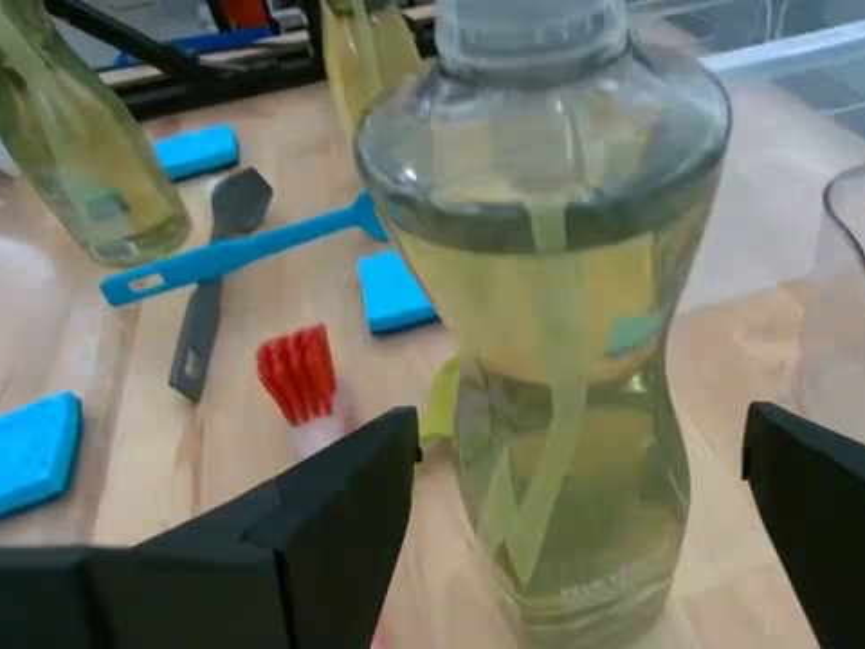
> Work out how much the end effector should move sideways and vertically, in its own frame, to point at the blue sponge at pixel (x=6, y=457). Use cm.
left 26 centimeters, down 10 centimeters
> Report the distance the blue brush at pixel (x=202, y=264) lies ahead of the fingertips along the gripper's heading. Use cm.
~25 centimeters
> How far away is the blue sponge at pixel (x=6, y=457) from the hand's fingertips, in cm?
~32 centimeters
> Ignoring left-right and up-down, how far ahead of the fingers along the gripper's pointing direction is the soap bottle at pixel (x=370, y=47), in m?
~0.34 meters
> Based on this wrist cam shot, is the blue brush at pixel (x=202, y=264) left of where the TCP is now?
yep
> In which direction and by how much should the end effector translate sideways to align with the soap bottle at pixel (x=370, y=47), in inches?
left 4 inches
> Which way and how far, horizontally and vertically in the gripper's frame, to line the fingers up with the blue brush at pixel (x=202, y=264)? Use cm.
left 21 centimeters, down 3 centimeters
